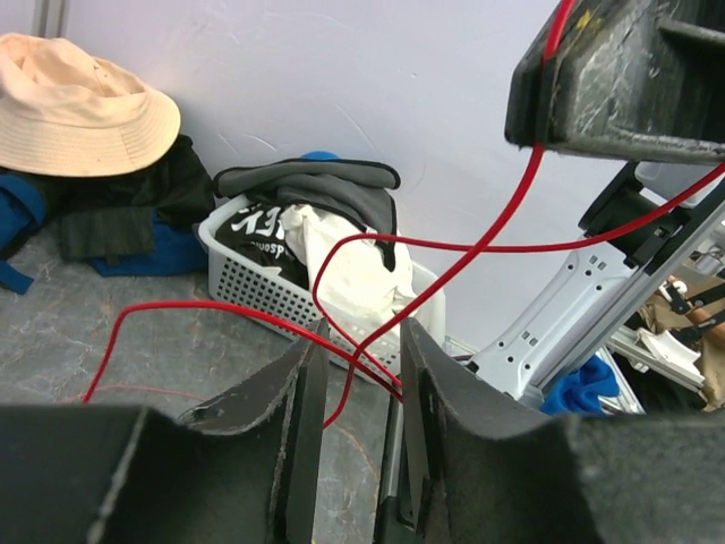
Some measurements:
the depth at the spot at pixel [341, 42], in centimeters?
about 64.3 cm
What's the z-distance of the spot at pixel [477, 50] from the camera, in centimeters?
about 62.4 cm
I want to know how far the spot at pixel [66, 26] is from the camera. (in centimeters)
about 68.6 cm
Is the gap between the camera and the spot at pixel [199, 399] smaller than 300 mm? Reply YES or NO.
NO
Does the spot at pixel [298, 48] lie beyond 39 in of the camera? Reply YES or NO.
NO
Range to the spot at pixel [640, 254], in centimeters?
about 43.7 cm
